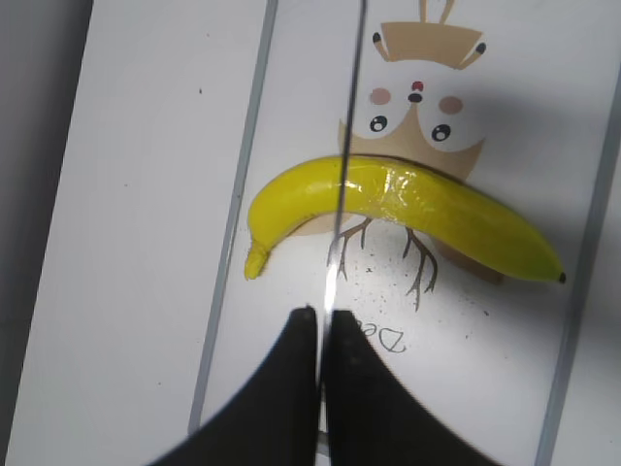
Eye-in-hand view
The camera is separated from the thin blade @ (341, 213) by 0.301 m.
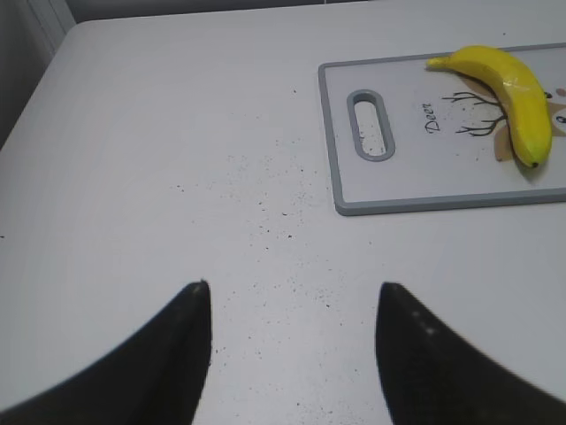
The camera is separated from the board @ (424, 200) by 0.388 m.
